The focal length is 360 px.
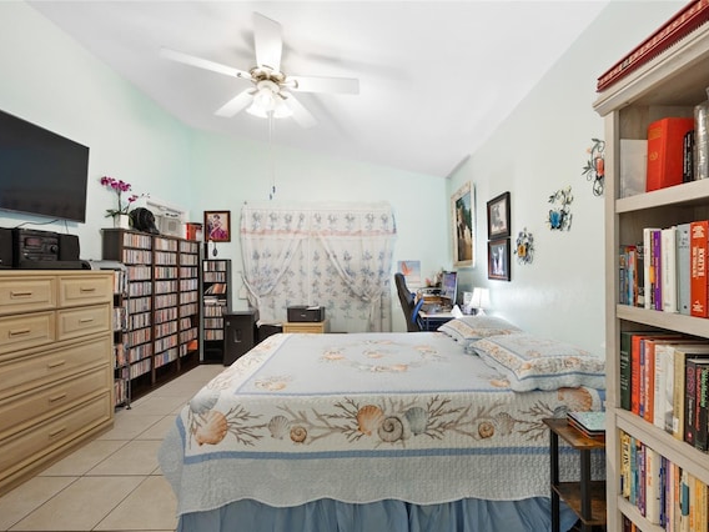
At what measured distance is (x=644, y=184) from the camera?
105cm

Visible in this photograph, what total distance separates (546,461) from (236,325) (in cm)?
385

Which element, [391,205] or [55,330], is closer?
[55,330]

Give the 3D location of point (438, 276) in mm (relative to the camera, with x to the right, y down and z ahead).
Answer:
(1131, 142, 4777)

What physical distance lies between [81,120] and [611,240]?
3857 millimetres

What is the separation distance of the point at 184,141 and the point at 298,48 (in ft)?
9.35

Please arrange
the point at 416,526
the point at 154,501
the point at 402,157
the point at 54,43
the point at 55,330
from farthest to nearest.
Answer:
the point at 402,157 → the point at 54,43 → the point at 55,330 → the point at 154,501 → the point at 416,526

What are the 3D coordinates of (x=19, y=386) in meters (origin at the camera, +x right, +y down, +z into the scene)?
(-1.87, 0.67, 2.11)

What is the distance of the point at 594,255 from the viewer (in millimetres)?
1811

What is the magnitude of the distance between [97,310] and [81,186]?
108 centimetres

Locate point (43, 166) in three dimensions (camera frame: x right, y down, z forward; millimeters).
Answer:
(-2221, -709, 2695)

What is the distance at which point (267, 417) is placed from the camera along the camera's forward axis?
1.53 metres

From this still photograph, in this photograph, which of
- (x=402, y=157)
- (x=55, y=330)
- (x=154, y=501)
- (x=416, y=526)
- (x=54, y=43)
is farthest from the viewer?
(x=402, y=157)

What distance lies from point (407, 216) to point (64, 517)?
4.23 metres

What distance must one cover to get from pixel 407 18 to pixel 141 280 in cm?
331

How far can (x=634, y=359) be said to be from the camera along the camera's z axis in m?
1.03

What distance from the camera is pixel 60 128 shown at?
2.91 m

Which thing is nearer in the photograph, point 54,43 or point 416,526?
point 416,526

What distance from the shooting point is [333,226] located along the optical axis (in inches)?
193

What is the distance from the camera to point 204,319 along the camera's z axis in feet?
16.0

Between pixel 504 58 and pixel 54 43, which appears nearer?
pixel 504 58

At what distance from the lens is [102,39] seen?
9.88 feet

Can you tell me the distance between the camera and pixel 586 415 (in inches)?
54.4
